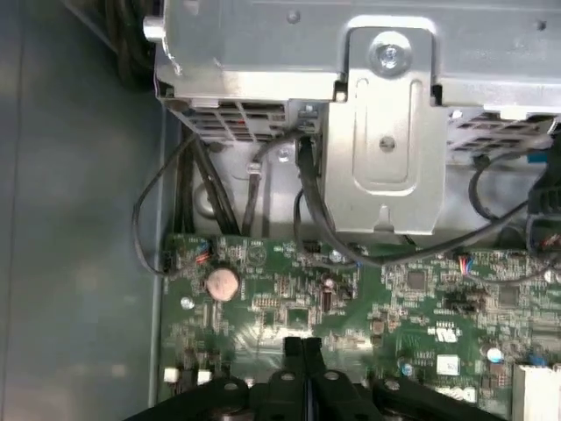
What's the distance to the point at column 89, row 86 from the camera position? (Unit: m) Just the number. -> 0.140
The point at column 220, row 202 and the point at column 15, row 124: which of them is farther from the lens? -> point at column 220, row 202
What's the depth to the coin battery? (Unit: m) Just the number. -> 0.218
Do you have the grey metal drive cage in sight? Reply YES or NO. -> YES
